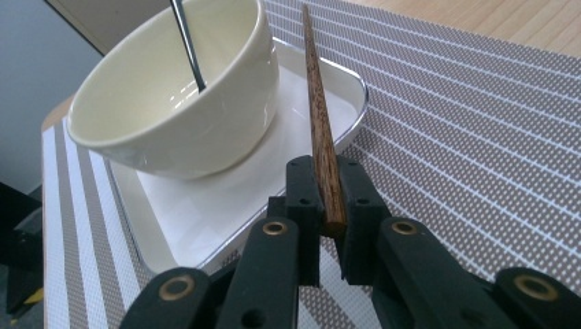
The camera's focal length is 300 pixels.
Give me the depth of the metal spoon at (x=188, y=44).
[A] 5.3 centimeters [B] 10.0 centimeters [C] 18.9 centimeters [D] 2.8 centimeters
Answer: C
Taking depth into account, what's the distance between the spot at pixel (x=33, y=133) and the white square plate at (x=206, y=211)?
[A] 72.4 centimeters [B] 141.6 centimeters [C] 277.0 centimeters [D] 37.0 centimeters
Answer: B
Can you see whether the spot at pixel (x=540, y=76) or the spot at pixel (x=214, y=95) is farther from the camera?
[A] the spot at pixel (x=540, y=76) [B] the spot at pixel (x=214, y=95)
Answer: A
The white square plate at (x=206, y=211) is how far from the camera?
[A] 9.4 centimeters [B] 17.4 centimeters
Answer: B
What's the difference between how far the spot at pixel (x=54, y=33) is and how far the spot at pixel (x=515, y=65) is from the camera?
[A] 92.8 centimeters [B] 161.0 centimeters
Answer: A
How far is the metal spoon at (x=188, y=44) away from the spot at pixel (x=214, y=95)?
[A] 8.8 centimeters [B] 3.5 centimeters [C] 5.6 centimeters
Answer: A
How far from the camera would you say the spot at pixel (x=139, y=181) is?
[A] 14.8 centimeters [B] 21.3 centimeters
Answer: B
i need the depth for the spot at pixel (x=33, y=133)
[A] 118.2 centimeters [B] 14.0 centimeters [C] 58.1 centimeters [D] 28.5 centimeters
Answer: A
